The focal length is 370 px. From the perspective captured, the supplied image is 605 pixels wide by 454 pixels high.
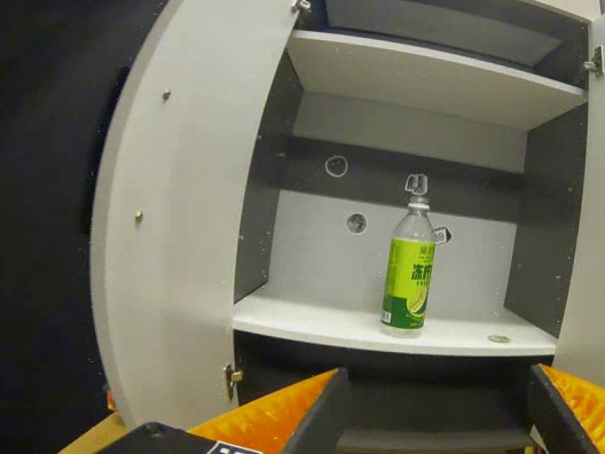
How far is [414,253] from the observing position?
0.446 metres

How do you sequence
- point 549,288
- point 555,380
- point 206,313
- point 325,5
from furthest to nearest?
point 325,5 → point 549,288 → point 206,313 → point 555,380

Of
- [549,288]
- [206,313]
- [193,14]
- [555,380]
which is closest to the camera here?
[555,380]

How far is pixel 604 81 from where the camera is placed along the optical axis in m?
0.331

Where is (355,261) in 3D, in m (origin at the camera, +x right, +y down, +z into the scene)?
(0.101, 0.076, 0.698)

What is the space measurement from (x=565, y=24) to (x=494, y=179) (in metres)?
0.368

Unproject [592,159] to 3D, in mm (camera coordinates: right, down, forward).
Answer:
(371, -102, 359)

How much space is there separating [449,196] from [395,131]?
0.179m

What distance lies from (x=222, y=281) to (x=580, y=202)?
48.1cm

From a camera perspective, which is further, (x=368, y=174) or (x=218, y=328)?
(x=368, y=174)

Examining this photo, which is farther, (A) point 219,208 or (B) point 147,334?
(A) point 219,208

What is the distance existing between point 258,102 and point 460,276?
20.41 inches

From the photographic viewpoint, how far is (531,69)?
0.576 m

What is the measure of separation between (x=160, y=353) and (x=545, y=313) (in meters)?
0.527

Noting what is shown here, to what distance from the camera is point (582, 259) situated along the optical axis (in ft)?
1.185

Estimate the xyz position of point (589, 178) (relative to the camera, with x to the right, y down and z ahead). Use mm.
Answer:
(370, -73, 367)

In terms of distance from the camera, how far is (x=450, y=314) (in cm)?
59.6

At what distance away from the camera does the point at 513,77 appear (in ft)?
1.369

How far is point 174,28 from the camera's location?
20.4 cm

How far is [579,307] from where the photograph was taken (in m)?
0.351

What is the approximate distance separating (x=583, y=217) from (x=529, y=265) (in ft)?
0.660

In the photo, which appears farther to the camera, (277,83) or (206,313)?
(277,83)

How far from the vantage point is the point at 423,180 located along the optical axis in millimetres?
658
